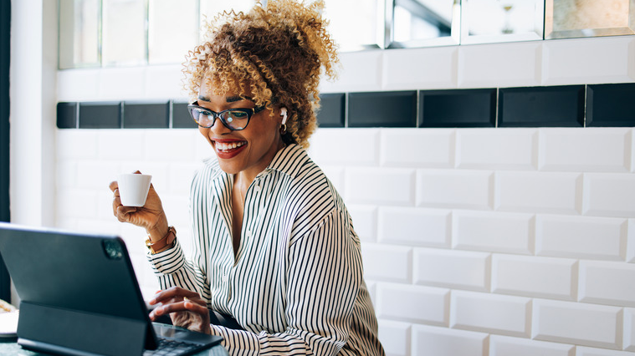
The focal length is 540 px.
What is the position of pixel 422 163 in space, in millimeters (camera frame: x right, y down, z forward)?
(382, -53, 1967)

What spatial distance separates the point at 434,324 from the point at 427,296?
11 cm

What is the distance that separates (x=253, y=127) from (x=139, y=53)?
4.61ft

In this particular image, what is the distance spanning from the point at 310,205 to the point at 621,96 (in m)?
1.09

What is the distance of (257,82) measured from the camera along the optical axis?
1.44 m

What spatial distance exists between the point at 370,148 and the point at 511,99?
0.53m

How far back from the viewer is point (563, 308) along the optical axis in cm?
178

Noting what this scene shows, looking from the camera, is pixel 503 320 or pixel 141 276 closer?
pixel 503 320

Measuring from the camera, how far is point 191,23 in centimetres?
249

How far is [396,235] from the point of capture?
2.01 m

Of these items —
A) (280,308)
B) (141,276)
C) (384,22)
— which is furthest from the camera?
(141,276)

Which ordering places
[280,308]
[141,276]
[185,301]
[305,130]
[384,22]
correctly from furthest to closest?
[141,276] → [384,22] → [305,130] → [280,308] → [185,301]

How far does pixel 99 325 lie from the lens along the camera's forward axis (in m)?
0.84

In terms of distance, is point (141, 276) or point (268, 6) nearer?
point (268, 6)

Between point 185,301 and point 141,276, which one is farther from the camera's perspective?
point 141,276

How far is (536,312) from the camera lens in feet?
5.97

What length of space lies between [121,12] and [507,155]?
1.95m

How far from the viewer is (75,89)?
2.70m

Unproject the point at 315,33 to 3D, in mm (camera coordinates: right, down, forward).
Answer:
(-5, -426, 1581)

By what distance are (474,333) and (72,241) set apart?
4.98 ft

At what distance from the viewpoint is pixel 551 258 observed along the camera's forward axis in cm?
180

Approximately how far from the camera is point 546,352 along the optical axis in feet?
5.95

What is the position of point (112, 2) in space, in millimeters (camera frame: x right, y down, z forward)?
(-1015, -868, 2672)
